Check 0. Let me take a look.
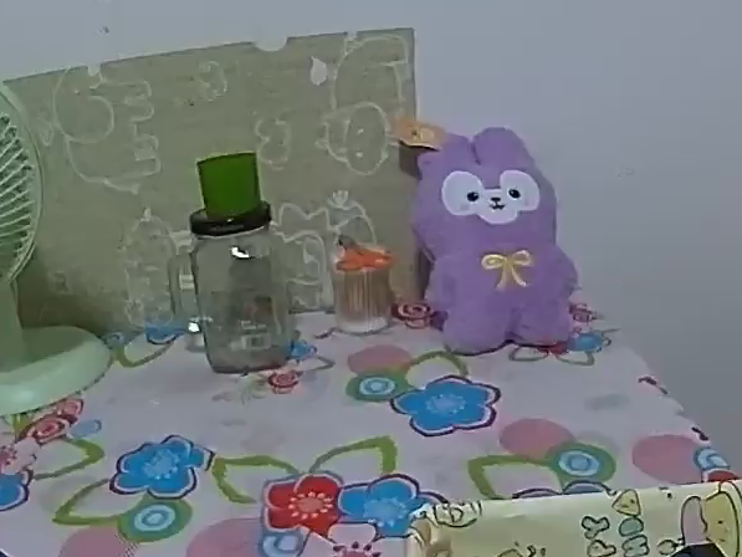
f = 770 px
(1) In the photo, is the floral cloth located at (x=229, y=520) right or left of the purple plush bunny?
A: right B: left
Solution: B
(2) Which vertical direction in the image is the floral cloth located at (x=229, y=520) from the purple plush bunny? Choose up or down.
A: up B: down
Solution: B
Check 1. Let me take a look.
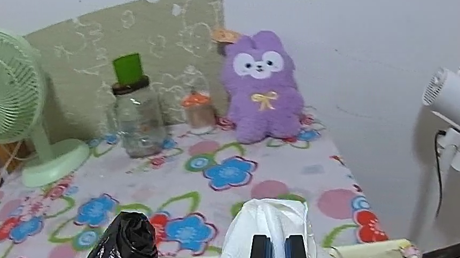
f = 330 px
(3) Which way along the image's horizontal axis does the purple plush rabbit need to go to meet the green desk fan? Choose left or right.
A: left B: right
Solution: A
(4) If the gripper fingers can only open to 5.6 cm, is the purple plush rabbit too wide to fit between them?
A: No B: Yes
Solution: B
